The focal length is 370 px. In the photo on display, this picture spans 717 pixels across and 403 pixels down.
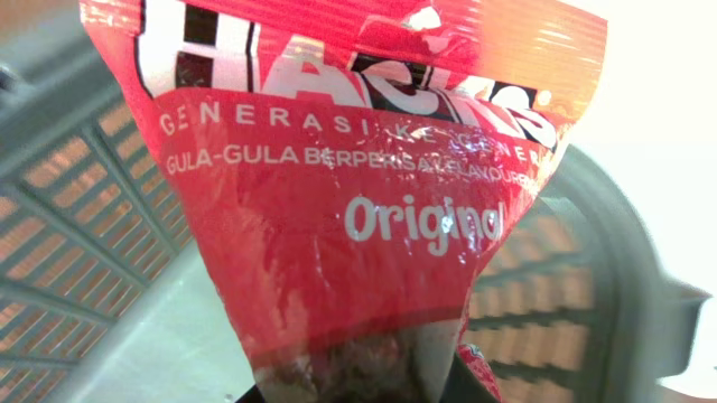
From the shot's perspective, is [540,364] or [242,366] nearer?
[540,364]

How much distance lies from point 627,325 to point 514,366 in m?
0.071

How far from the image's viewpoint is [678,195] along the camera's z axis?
0.447 meters

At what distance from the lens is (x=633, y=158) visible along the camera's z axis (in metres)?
0.441

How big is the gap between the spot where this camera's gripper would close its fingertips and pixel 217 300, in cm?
28.9

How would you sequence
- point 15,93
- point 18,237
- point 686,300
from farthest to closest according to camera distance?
point 686,300 > point 18,237 > point 15,93

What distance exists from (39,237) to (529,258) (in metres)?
0.283

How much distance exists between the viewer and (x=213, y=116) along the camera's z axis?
73mm

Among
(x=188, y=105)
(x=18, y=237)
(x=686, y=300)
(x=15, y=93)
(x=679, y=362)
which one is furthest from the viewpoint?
(x=686, y=300)

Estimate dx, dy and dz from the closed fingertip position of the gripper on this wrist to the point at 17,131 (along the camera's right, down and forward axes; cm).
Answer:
(-12.8, -6.0, 4.0)

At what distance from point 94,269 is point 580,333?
11.60 inches

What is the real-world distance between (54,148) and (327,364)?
16.3 centimetres

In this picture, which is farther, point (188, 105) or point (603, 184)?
point (603, 184)

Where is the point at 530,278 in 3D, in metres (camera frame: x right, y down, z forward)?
(0.116, 0.052, 0.248)

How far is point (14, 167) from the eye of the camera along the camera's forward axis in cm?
14.2

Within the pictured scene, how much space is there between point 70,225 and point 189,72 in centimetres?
16.5

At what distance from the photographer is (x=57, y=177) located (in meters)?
0.163

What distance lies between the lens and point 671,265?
53.4 centimetres

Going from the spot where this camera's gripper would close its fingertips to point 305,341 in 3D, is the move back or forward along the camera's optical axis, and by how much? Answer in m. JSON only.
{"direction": "back", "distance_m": 0.035}

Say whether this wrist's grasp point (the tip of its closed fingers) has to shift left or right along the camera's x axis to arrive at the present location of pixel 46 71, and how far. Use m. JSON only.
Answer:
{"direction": "left", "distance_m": 0.116}

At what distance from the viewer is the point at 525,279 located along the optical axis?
0.824ft

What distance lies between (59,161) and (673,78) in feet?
1.635

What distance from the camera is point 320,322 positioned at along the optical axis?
0.062 m

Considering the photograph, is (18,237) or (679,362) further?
(679,362)

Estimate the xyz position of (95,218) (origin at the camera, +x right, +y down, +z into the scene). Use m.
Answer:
(-0.149, 0.010, 0.202)

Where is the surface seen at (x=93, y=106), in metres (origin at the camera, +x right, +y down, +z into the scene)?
(-0.118, -0.042, 0.158)

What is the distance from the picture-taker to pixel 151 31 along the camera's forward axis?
75 millimetres
